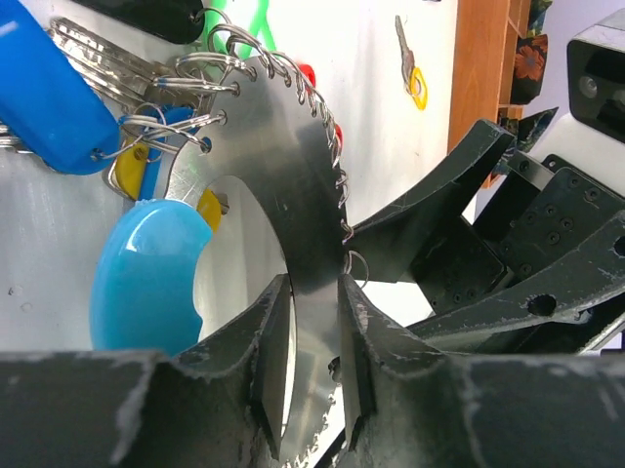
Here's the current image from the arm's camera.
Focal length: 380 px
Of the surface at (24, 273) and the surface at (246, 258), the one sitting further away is the surface at (246, 258).
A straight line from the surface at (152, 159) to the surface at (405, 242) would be 13.1 cm long.
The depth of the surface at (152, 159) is 11.6 cm.
